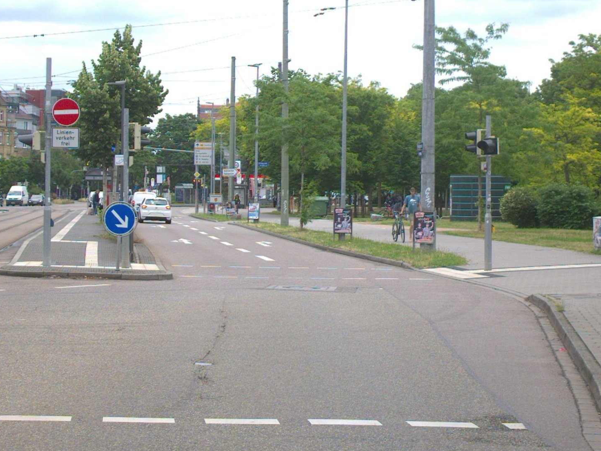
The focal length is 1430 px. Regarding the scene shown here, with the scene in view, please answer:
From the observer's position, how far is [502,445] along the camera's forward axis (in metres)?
9.31

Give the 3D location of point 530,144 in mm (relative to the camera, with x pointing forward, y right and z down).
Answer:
(61002, 9797, -3407)

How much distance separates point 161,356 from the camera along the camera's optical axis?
1394cm

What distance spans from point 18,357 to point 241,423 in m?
4.27

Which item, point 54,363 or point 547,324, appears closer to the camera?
point 54,363

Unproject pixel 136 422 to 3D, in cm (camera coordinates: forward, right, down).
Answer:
(981, -113, 134)

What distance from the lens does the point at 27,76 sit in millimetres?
30640

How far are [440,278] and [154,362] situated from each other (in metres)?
17.7

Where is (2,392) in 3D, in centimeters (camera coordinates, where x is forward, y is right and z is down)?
(1105, -231, 129)

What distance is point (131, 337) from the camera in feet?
51.6

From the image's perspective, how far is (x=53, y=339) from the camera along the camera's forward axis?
602 inches

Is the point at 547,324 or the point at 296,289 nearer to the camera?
the point at 547,324

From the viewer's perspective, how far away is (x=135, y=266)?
31165 millimetres

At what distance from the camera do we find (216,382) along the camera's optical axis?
12.2m

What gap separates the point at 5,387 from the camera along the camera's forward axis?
1139cm

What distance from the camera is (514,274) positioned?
3095cm

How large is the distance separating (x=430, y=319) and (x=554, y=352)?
4648 millimetres

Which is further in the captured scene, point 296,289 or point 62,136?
point 62,136

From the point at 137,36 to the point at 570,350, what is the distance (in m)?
30.7

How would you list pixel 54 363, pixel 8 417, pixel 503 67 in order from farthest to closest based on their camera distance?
1. pixel 503 67
2. pixel 54 363
3. pixel 8 417

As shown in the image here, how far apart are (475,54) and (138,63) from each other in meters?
20.1

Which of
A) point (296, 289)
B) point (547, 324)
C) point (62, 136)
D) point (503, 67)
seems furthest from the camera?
point (503, 67)

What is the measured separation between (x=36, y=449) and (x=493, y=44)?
5190 centimetres
